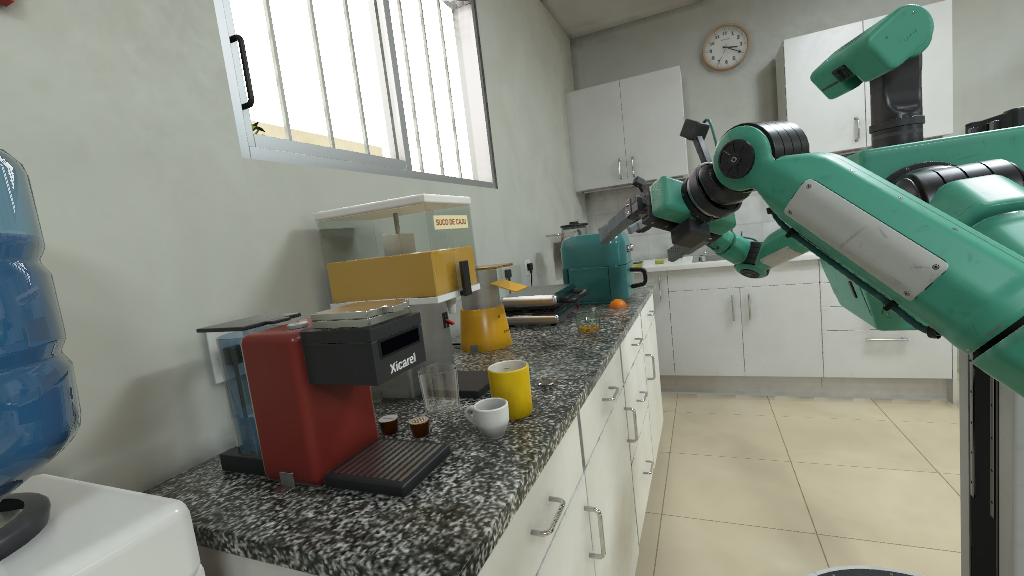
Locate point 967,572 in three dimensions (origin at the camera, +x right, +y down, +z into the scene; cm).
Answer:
(91.5, 57.2, 90.7)

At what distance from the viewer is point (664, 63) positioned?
334.8 cm

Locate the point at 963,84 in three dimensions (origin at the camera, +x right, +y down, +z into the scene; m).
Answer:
(2.741, -1.235, 2.742)

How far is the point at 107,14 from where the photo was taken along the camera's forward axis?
0.740 metres

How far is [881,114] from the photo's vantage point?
2.587 feet

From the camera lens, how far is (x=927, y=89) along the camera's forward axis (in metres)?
2.558

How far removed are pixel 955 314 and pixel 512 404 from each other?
631mm

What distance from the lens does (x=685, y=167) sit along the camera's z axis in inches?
121.87

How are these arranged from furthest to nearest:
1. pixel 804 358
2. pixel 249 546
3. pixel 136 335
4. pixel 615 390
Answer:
pixel 804 358, pixel 615 390, pixel 136 335, pixel 249 546

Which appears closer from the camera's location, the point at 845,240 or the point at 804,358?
the point at 845,240

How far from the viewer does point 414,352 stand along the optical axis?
698 mm

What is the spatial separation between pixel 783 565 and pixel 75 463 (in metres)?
1.931

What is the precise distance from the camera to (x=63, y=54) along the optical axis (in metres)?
0.685

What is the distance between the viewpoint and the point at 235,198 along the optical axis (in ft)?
3.027

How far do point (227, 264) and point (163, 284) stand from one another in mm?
124

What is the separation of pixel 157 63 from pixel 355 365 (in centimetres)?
67.8

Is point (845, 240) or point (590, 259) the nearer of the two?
point (845, 240)

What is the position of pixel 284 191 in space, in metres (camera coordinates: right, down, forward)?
(-0.520, -0.221, 1.033)

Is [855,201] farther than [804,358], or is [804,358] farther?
[804,358]

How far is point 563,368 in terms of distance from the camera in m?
1.131

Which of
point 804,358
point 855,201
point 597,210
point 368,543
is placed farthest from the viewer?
point 597,210

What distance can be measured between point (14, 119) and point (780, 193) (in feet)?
3.233

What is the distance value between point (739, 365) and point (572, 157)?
6.079ft
